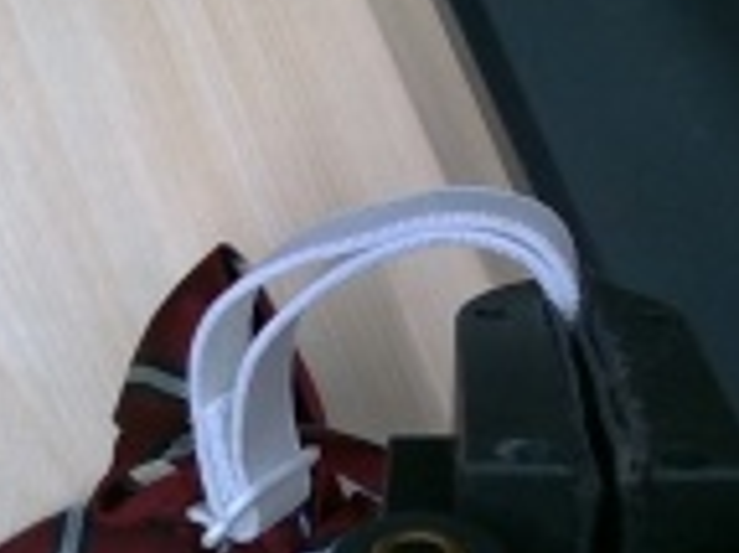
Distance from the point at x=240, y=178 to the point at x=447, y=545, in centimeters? Just about 19.5 cm.
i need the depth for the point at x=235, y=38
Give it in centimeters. I'd estimate 26.4 cm.
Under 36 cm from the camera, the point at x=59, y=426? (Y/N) Y
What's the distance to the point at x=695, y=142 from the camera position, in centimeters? I'd say 25.3 cm.
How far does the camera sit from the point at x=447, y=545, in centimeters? Depth: 7.2 cm.
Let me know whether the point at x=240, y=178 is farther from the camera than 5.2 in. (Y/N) Y
